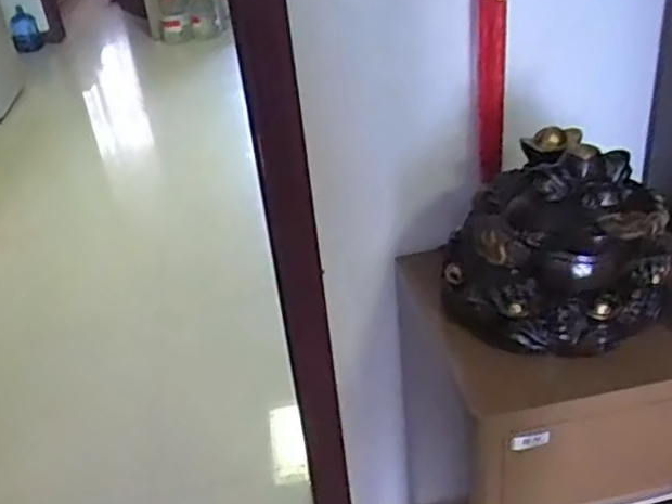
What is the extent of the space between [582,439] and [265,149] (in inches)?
24.53

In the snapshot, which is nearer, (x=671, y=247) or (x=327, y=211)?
(x=671, y=247)

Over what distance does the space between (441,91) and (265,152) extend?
0.293 meters

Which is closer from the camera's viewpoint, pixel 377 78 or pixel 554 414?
pixel 554 414

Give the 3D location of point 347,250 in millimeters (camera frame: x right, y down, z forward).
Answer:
(21, -2, 1302)

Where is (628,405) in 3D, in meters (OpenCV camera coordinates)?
(0.383, 0.202, 0.945)

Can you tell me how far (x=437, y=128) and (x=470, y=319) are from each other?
32.7 centimetres

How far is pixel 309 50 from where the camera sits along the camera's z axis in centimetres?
113.4

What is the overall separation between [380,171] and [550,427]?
503 mm

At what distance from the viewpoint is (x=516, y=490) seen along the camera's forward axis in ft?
3.354

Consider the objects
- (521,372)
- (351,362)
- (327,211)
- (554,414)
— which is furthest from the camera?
(351,362)

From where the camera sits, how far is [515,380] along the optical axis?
3.439 ft

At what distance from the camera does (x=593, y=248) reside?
88.8 centimetres

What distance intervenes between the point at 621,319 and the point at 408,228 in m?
0.424

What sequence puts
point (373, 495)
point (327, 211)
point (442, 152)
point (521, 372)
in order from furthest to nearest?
point (373, 495) > point (327, 211) > point (442, 152) > point (521, 372)

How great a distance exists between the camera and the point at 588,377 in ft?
3.323

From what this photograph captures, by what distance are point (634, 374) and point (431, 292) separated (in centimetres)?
32.1

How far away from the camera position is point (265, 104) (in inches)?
41.87

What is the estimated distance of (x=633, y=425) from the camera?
963mm

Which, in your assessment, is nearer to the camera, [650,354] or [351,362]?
[650,354]

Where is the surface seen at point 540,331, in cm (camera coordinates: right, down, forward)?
(27.3, 10.5, 95.8)

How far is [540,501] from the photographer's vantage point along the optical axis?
102.4 cm

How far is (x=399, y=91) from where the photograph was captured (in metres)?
1.124
